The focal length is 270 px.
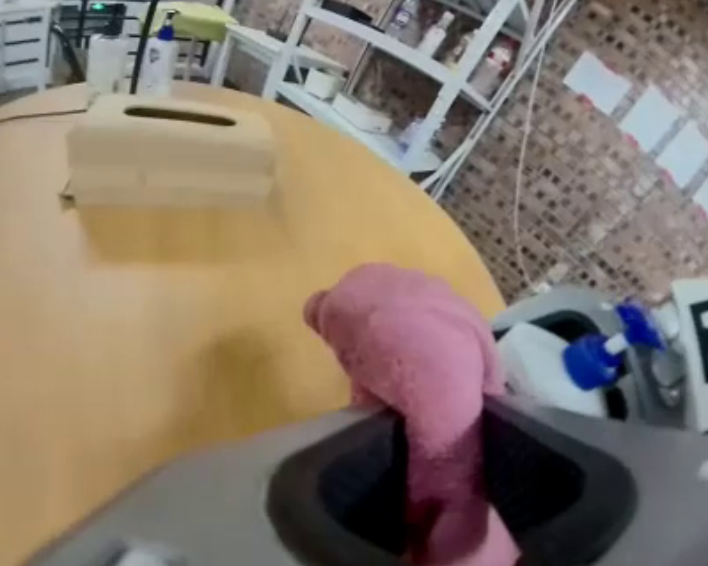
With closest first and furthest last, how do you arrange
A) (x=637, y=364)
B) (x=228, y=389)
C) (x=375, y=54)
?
1. (x=637, y=364)
2. (x=228, y=389)
3. (x=375, y=54)

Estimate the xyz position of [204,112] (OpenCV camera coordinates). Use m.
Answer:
(-0.194, -0.199, 0.291)

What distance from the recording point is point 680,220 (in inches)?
26.17

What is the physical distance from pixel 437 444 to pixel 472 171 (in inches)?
61.63

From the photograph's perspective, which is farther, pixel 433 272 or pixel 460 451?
pixel 433 272

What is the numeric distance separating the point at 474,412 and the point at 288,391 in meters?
0.175

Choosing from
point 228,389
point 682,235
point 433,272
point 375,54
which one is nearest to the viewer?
point 228,389

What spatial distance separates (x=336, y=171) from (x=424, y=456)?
1.637ft

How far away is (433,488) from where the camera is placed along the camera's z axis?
81mm

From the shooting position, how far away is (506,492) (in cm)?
7.1

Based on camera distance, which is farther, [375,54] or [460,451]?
[375,54]

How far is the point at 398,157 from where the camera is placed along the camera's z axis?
1079 mm

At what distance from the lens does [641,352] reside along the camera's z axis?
0.104 metres

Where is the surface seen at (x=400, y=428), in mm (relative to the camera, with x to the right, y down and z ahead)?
(13, 49, 84)

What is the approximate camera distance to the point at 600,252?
101.9cm

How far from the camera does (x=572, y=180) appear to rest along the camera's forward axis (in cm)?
99.2

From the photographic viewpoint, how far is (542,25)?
2.437 feet

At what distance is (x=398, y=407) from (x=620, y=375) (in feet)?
0.522

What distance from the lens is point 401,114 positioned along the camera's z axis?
147.2 centimetres

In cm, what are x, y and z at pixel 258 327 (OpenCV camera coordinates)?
(-8.7, 4.0, 24.8)

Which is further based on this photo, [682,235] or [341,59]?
[341,59]

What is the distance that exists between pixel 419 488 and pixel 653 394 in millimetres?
157

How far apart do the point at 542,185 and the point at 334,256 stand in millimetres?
1339
